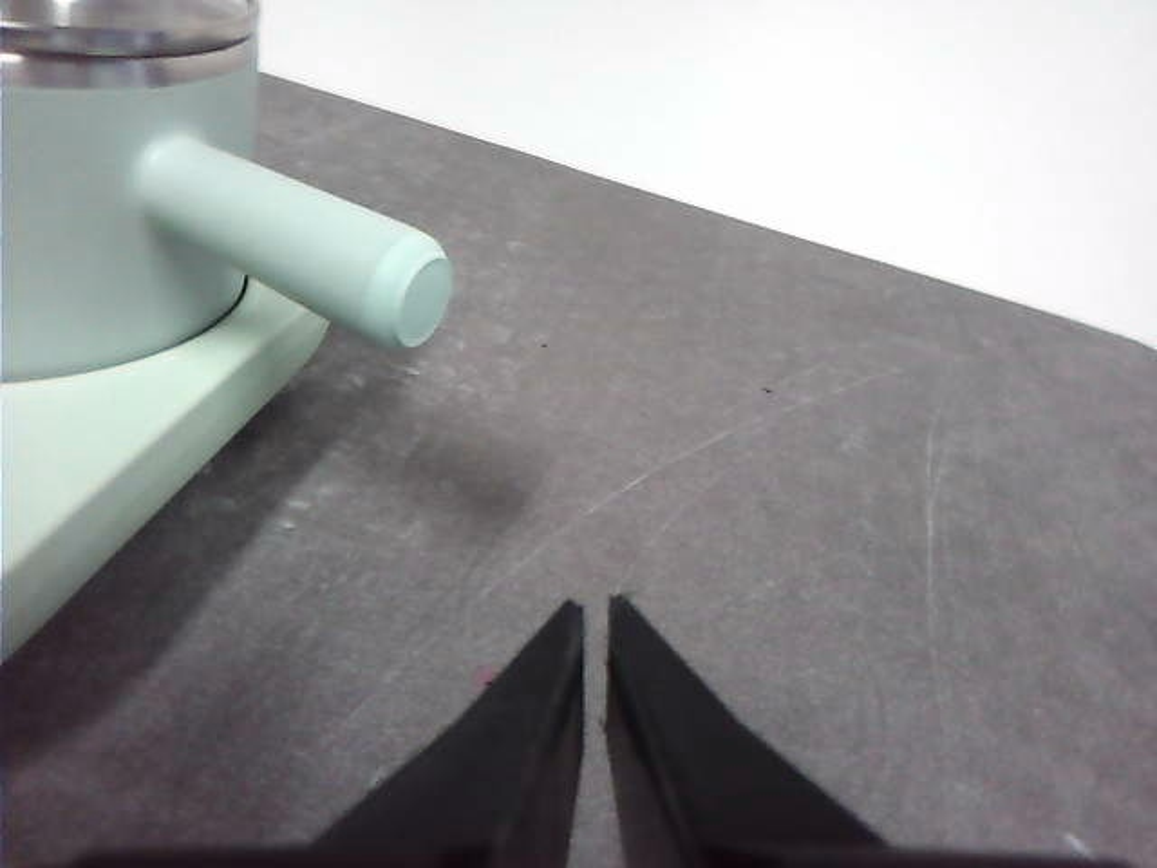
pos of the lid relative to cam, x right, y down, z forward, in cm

-11.7, -9.4, 19.1

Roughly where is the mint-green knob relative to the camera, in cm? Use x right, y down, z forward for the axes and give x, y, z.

-5.3, -3.8, 20.0

